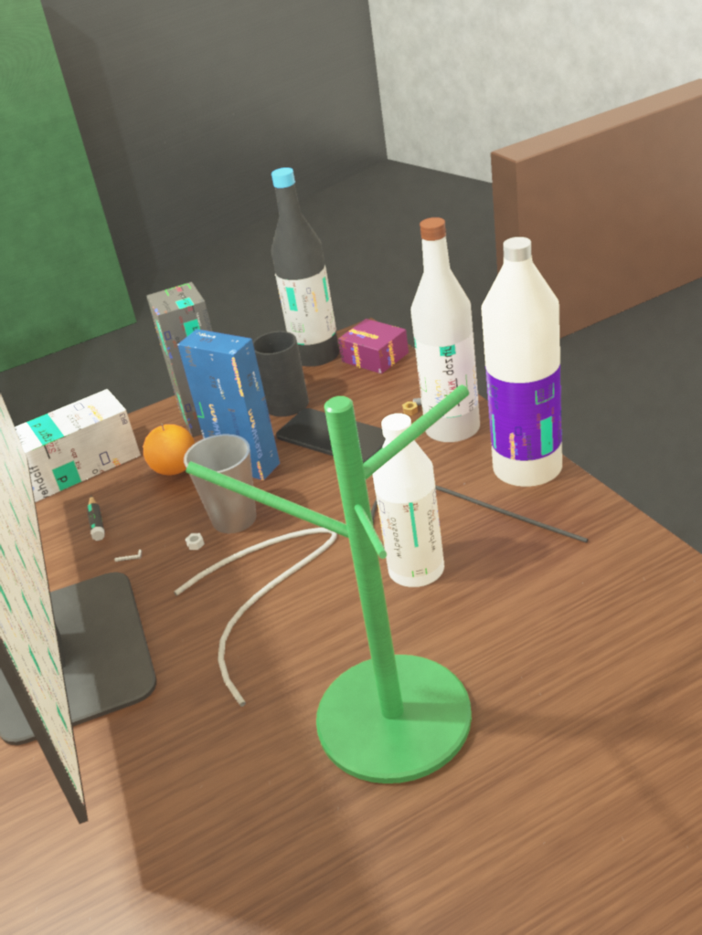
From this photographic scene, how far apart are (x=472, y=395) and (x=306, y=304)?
0.325 meters

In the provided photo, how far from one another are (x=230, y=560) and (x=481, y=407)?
43.2cm

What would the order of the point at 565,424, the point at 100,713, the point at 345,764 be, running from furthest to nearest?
1. the point at 565,424
2. the point at 100,713
3. the point at 345,764

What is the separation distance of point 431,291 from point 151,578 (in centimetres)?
49.5

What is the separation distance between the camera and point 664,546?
3.813 ft

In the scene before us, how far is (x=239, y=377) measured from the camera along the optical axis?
1.277 metres

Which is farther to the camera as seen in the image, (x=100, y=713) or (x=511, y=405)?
(x=511, y=405)

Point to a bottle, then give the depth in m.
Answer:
[409, 511], 1.100 m

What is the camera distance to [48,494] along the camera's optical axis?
4.631ft

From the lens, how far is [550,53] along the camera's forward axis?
3786mm

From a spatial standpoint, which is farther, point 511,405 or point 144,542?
point 144,542

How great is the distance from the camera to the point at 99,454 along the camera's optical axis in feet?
4.675

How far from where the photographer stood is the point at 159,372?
3.419 m

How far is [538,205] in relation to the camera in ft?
9.612

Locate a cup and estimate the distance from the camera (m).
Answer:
(218, 499), 1.249 m

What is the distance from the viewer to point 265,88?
412.2 centimetres

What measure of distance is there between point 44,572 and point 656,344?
2.419 m

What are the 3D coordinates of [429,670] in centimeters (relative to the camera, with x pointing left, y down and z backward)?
(-8.0, 20.9, -104.4)

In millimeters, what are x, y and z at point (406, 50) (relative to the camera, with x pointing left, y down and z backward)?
(-234, -1764, -4307)
